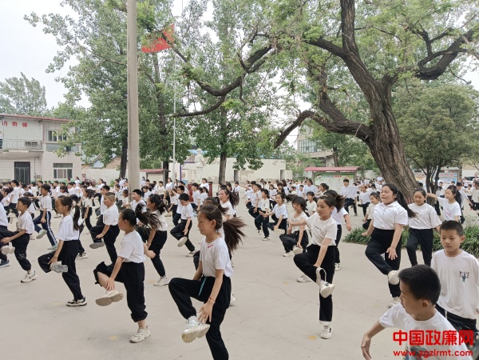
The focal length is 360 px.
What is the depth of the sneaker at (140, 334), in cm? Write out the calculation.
Opposite edges: (129, 341), (148, 328)
Actual size across the line of sight ≈ 20.8 cm
Size in pixels = sqrt((148 - 129)^2 + (341 - 328)^2) = 23 px
Depth = focal length * actual size / size in pixels = 360 * 20.8 / 23 = 325.6 cm
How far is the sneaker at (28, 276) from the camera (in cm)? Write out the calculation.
Opposite edges: (20, 281), (37, 275)
Actual size across the line of sight ≈ 25.8 cm
Size in pixels = sqrt((37 - 20)^2 + (281 - 275)^2) = 18 px
Depth = focal length * actual size / size in pixels = 360 * 25.8 / 18 = 516.0 cm
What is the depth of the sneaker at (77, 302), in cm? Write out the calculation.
Opposite edges: (66, 305), (86, 300)
Actual size across the line of sight ≈ 24.6 cm
Size in pixels = sqrt((86 - 66)^2 + (305 - 300)^2) = 21 px
Depth = focal length * actual size / size in pixels = 360 * 24.6 / 21 = 421.7 cm
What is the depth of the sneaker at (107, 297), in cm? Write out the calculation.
Opposite edges: (96, 303), (122, 293)
Actual size across the line of sight ≈ 25.1 cm
Size in pixels = sqrt((122 - 96)^2 + (303 - 293)^2) = 28 px
Depth = focal length * actual size / size in pixels = 360 * 25.1 / 28 = 322.7 cm
